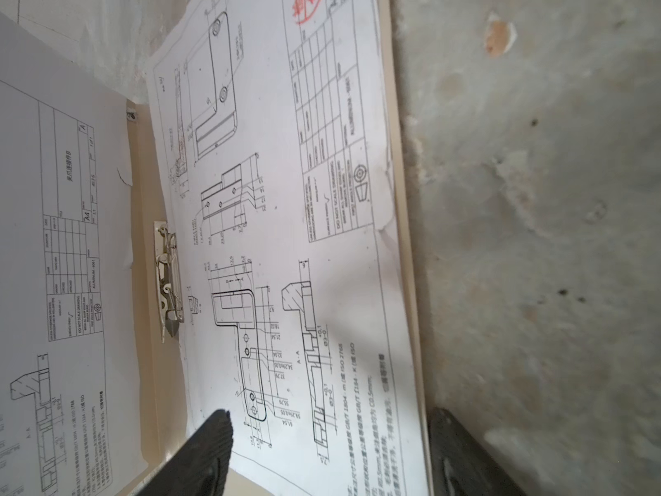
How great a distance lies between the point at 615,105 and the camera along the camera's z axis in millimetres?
70

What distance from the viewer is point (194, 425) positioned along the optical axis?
21.2cm

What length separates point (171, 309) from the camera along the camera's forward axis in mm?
237

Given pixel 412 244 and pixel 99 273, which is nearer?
pixel 412 244

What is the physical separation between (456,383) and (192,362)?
0.644ft

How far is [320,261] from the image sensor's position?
0.124 m

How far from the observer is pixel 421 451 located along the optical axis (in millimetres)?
96

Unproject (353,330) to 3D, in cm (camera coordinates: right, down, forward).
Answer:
(0.9, 3.2, 11.4)

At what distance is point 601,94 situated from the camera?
0.071m

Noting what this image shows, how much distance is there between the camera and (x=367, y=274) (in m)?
0.110

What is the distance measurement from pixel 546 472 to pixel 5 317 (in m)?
0.263

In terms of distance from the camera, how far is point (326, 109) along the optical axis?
122 millimetres

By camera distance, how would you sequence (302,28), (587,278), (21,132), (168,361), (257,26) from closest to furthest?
(587,278) < (302,28) < (257,26) < (21,132) < (168,361)

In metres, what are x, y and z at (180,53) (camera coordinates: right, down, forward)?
(-0.112, -0.135, 0.216)

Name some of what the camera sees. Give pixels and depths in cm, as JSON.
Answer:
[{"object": "clip", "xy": [168, 279], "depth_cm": 23.9}]

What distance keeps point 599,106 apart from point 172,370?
29.7 centimetres

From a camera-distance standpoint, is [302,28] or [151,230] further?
[151,230]

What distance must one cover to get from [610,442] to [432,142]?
9.1cm
